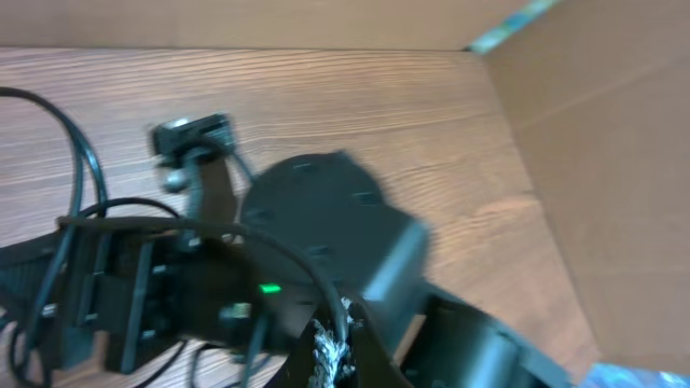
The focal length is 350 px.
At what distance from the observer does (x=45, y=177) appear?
1.271ft

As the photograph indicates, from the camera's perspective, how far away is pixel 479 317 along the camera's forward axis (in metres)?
0.175

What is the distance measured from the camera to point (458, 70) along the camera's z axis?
843mm

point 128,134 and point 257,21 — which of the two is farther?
point 257,21

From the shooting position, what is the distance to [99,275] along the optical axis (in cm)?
15.9

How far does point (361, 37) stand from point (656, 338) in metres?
0.874

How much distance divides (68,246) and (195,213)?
0.057 meters

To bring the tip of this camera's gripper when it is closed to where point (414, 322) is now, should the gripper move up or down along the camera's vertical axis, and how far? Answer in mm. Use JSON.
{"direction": "down", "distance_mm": 35}

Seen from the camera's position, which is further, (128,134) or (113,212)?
(128,134)

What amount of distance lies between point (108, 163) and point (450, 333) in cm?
43.6

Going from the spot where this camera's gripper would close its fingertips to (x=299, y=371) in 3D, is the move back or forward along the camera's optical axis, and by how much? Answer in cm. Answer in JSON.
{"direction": "back", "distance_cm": 3.7}

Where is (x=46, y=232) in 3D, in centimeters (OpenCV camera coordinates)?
(-32.4, 4.1, 37.5)

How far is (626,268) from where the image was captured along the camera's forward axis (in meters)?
0.748

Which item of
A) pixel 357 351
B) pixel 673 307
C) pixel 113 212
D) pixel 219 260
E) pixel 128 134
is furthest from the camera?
pixel 673 307

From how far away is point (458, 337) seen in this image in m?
0.168

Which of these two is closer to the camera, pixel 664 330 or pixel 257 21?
pixel 257 21

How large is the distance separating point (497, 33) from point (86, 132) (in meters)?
0.865

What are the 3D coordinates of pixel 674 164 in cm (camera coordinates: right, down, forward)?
(61.0, -5.7, 64.5)

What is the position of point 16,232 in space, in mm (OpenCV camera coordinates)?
(-345, 39, 363)

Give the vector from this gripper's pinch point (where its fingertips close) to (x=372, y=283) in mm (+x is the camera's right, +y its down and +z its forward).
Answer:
(9, -6, 13)

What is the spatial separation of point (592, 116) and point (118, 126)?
86.8 centimetres

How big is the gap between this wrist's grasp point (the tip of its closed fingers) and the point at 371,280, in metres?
0.018

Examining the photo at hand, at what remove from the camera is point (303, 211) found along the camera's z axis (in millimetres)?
126

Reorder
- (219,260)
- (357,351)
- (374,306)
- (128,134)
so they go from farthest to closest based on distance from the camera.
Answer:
(128,134), (219,260), (374,306), (357,351)

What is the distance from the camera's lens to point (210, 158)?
7.80 inches

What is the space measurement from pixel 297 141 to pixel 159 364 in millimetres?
352

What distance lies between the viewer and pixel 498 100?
89.6 cm
